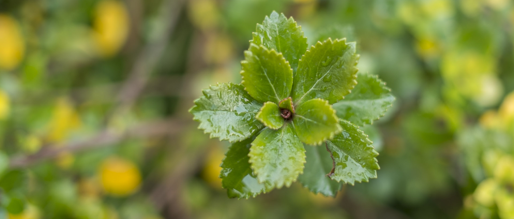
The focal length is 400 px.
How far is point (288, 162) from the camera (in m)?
0.108
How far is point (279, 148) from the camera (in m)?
0.111
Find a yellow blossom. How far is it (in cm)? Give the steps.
Location: (63, 121)
Endpoints: (55, 142), (69, 101)
Size in pixels = √((69 − 55)² + (142 − 101)²) = 43 px
Actual size ≈ 2.5 cm
Distance = focal length × actual size ÷ size in pixels = 400 × 2.5 ÷ 43 = 23.3 cm
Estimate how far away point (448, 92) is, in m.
0.217
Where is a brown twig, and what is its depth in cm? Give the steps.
Location: (100, 140)
Endpoints: (11, 162), (182, 122)
Size in pixels = √((182 − 11)² + (162 − 122)²) = 176 px
Actual size ≈ 9.3 cm
Distance = focal length × actual size ÷ size in pixels = 400 × 9.3 ÷ 176 = 21.1 cm
